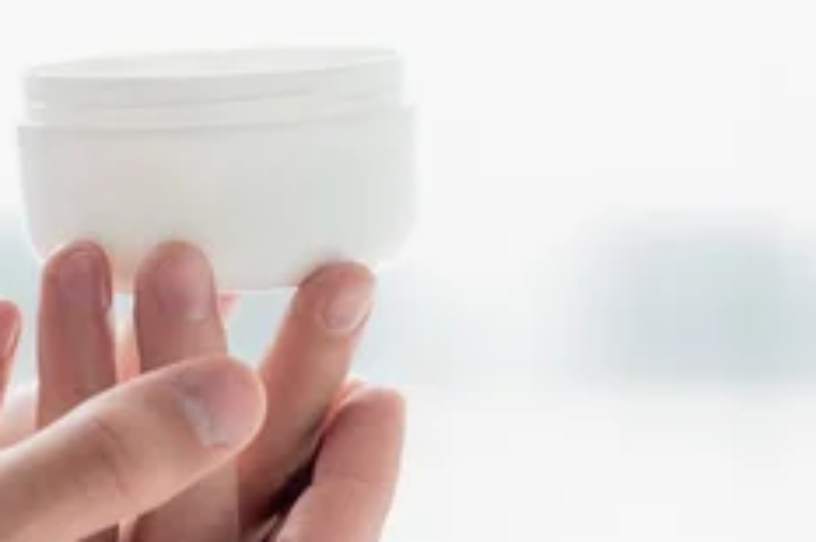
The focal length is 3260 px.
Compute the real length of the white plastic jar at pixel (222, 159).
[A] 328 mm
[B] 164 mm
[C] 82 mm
C
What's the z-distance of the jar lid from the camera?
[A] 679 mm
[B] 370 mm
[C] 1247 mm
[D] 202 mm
A
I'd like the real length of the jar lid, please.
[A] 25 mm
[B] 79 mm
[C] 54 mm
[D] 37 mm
B
